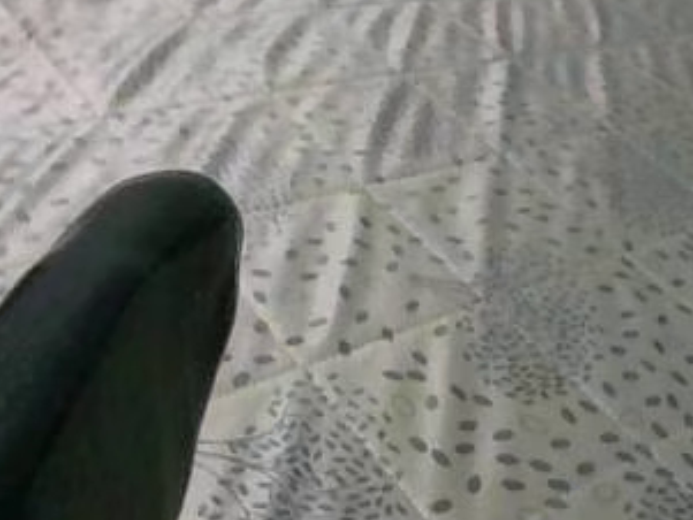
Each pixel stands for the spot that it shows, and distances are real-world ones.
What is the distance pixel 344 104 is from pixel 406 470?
10.22 inches

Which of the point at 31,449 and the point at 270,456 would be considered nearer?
the point at 31,449

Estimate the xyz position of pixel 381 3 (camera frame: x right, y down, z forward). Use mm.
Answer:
(25, -185, 667)

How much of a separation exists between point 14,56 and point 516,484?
0.364m

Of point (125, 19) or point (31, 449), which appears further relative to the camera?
point (125, 19)

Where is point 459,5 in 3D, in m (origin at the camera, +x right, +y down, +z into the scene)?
(0.085, -0.191, 0.688)

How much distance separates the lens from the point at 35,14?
576 millimetres

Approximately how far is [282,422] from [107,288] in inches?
11.26

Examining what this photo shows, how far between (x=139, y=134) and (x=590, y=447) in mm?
273

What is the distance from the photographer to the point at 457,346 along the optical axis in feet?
1.317

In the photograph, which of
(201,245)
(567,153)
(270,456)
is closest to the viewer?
(201,245)

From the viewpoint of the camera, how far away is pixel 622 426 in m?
0.376

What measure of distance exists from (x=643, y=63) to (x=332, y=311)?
38.3 centimetres

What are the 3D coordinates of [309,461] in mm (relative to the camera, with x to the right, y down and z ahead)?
(-12, 71, 345)

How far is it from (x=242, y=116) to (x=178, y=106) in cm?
3.4

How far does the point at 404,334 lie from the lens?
40.2cm

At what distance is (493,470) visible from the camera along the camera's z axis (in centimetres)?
35.2

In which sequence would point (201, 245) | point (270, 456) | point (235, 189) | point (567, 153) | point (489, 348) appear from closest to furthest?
point (201, 245) < point (270, 456) < point (489, 348) < point (235, 189) < point (567, 153)

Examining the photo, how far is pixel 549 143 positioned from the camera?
547mm

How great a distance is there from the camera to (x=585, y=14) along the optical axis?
2.372ft

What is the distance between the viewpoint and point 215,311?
0.099 metres

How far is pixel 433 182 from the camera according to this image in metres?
0.496

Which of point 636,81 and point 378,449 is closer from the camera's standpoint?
point 378,449
